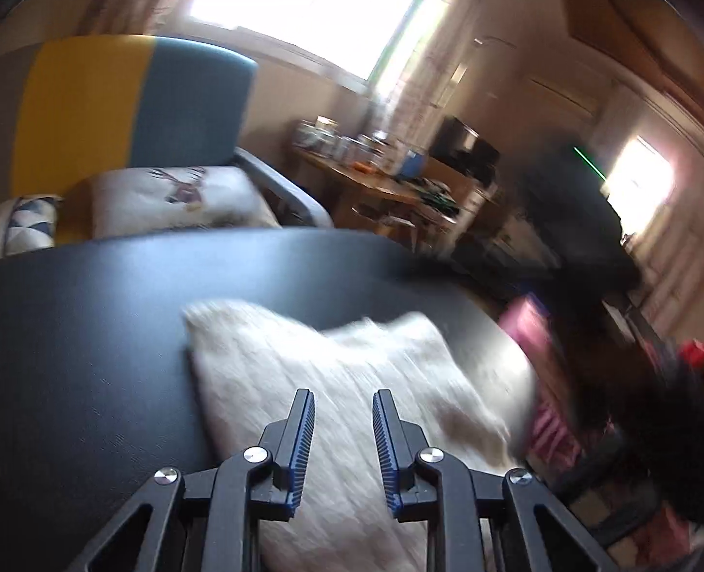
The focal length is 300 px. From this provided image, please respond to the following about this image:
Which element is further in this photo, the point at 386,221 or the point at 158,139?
the point at 386,221

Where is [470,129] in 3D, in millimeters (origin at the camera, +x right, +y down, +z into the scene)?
(1020, -1374, 2191)

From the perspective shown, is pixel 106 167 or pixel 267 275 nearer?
pixel 267 275

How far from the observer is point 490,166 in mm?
2319

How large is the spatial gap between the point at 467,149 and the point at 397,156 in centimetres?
117.3

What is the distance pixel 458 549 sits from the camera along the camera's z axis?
1.62 inches

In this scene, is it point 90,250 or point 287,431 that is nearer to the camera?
point 287,431

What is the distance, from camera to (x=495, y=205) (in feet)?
8.446

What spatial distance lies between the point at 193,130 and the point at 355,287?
2.493 ft

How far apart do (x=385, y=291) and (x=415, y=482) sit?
0.450 meters

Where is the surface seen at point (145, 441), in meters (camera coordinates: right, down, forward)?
(-0.151, 0.110, 0.158)

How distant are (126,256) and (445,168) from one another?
2233 millimetres

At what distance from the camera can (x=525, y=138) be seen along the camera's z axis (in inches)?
89.88

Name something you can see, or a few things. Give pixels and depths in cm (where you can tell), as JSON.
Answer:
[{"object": "folded sweater", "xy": [350, 392]}, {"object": "black padded table", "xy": [82, 343]}, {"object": "deer-print cushion", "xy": [174, 202], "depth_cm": 63.2}, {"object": "cluttered wooden desk", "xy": [379, 179]}]

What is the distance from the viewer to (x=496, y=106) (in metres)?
2.258

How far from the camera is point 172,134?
2.326ft

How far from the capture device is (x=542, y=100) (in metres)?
2.008

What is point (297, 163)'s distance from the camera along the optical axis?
1.460 meters
